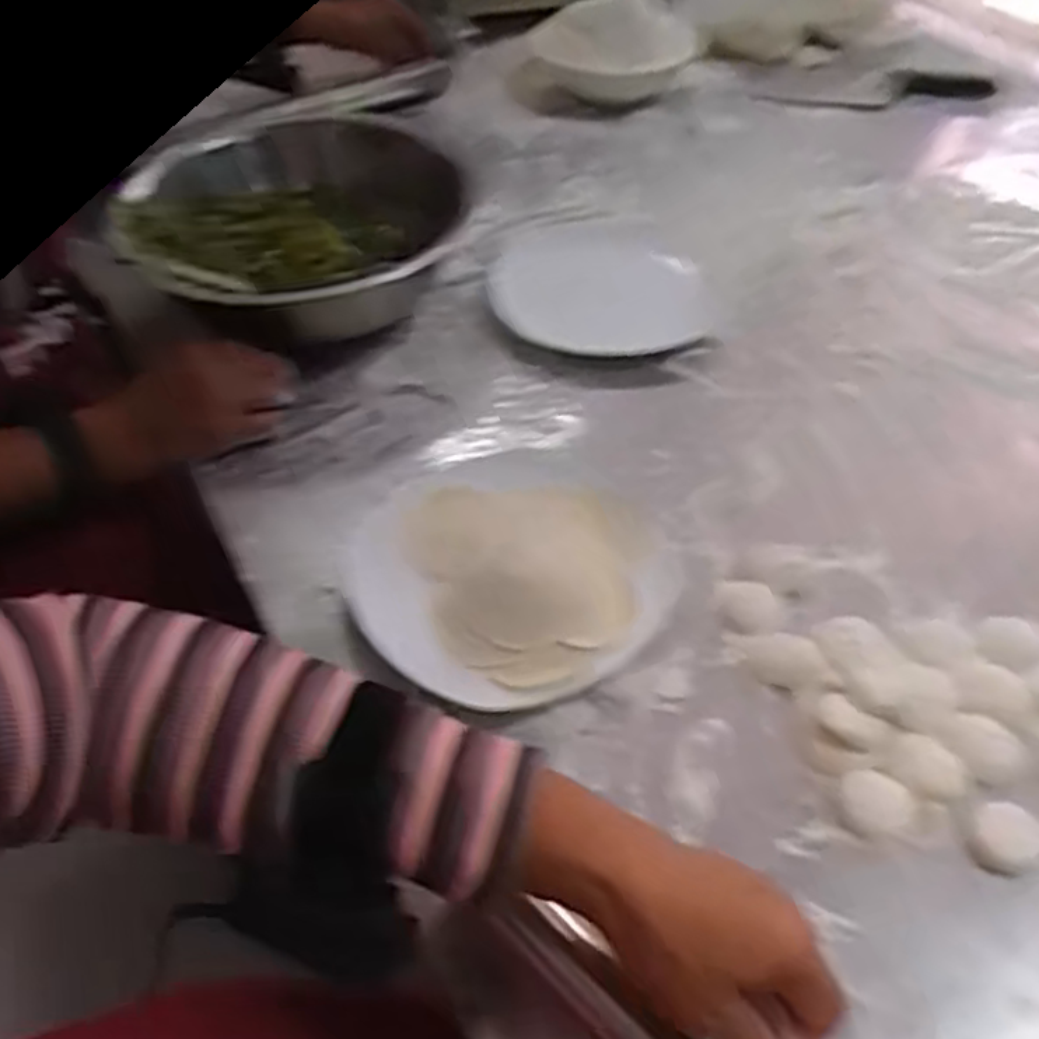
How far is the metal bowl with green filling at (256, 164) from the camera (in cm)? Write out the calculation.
Edges: (102, 230), (462, 230)
True size ≈ 29.7 cm
Size in the image = 462 - 102 = 360 px
Focal length ≈ 970 px
Distance = focal length × true size / size in the image = 970 × 29.7 / 360 = 80.0 cm
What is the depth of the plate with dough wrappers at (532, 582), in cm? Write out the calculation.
Edges: (343, 582), (683, 582)
True size ≈ 20.5 cm
Size in the image = 683 - 343 = 340 px
Distance = focal length × true size / size in the image = 970 × 20.5 / 340 = 58.5 cm
